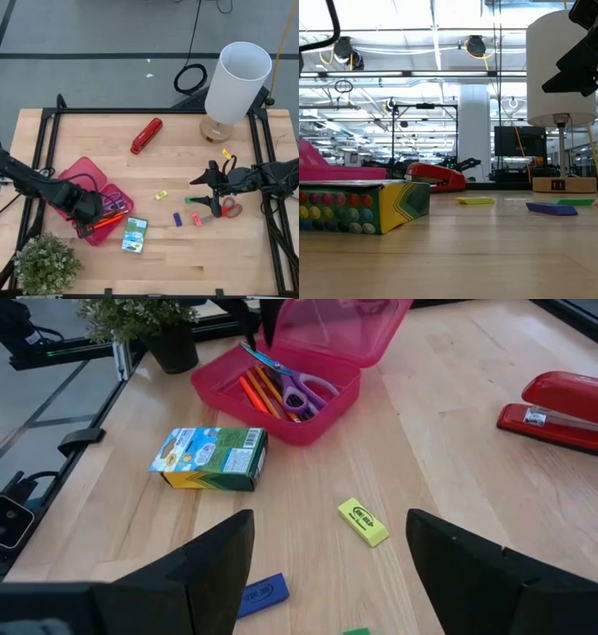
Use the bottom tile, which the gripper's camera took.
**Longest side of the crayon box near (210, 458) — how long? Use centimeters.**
About 12.3 cm.

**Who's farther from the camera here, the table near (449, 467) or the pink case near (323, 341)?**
The pink case.

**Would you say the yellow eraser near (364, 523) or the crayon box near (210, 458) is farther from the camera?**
The crayon box.

